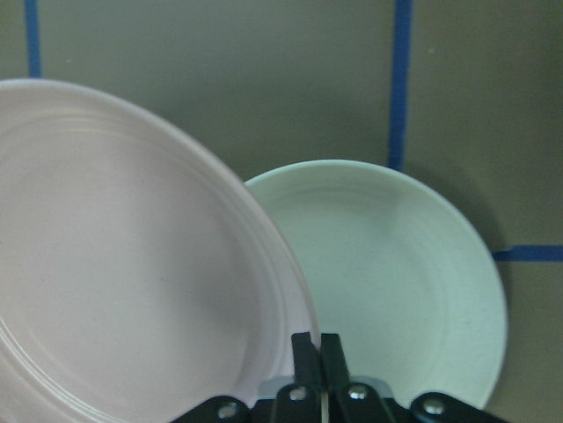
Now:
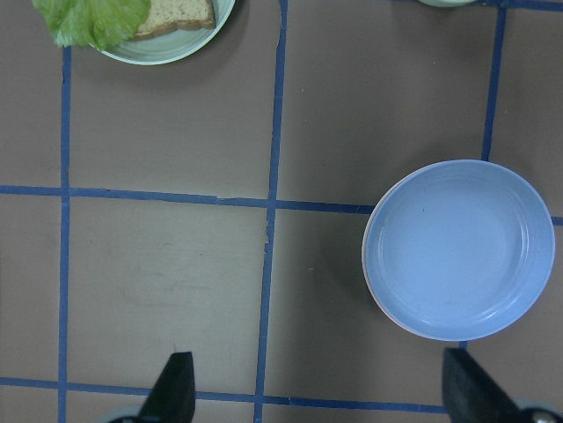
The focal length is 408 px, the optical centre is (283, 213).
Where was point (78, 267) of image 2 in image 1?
out of view
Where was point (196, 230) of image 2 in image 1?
out of view
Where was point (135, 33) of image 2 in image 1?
out of view
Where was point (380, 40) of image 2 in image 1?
out of view
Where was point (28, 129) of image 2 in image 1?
out of view
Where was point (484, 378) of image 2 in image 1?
on the gripper
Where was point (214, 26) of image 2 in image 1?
out of view
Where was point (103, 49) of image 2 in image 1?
out of view
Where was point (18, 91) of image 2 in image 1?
out of view
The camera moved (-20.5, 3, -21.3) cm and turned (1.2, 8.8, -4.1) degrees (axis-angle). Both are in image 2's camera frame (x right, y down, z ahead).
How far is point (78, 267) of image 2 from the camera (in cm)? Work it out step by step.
In image 1: out of view, so can't triangulate
Estimated depth ~ 48.7 cm
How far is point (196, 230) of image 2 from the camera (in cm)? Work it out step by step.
In image 1: out of view, so can't triangulate
Estimated depth ~ 48.4 cm
